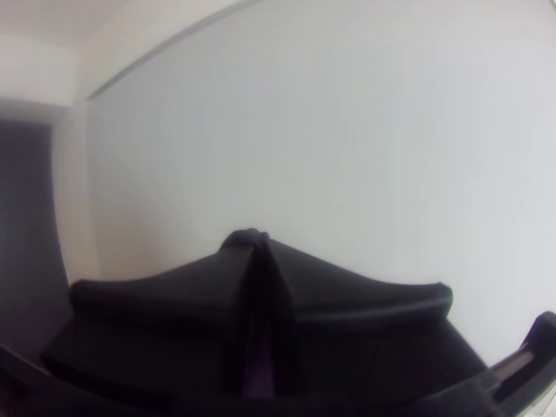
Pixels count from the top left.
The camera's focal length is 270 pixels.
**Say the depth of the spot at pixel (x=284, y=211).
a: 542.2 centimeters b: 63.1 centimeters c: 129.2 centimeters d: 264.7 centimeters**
b

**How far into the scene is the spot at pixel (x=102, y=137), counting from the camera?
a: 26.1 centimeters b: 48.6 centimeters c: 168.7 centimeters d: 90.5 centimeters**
d

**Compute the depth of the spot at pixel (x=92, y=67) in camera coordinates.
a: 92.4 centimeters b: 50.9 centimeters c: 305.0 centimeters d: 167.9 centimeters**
a

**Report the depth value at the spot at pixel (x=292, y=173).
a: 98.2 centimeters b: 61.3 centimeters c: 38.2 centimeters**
b

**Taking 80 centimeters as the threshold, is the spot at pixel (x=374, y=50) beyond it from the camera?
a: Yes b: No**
b

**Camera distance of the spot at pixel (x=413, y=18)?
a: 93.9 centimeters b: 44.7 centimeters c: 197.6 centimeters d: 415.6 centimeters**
b

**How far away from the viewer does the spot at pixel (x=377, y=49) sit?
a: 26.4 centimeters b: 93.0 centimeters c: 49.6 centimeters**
c

